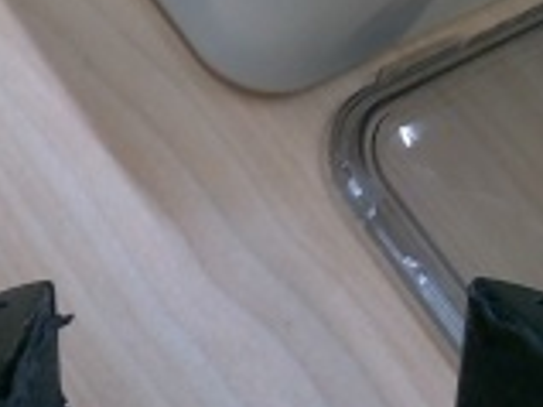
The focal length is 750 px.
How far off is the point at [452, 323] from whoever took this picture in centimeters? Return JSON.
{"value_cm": 20.8}
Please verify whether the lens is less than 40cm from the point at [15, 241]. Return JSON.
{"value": true}
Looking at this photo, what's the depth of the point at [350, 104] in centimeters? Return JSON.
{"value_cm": 23.1}
